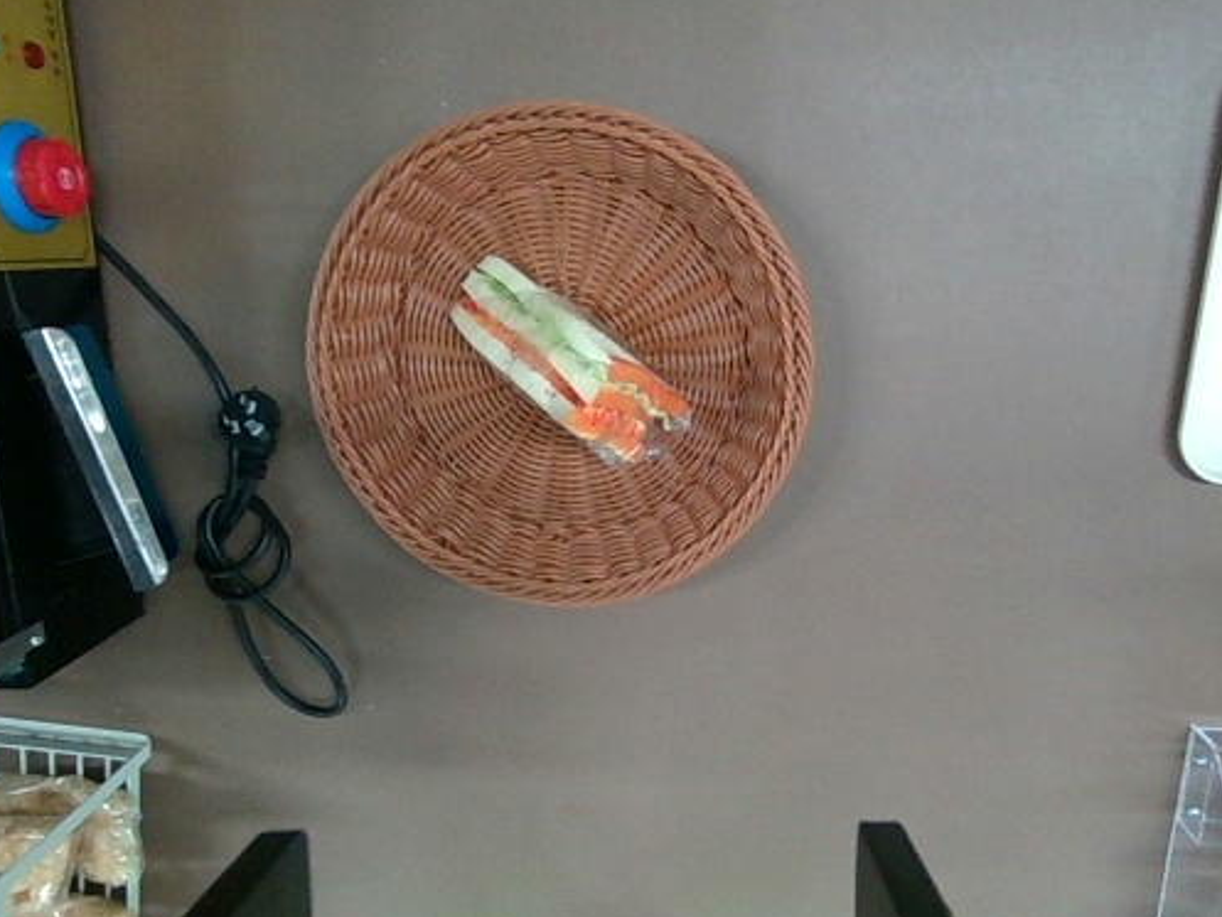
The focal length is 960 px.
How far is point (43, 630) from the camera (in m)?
0.533
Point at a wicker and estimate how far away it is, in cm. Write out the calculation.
Position in the image: (596, 200)
Edge pixels: (308, 354), (812, 354)
Size in pixels = 812 − 308 = 504 px
Physical size ≈ 29.4 cm
Distance = focal length × physical size / size in pixels = 960 × 29.4 / 504 = 56.0 cm
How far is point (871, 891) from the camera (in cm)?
13.7
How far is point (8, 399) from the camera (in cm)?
49.8
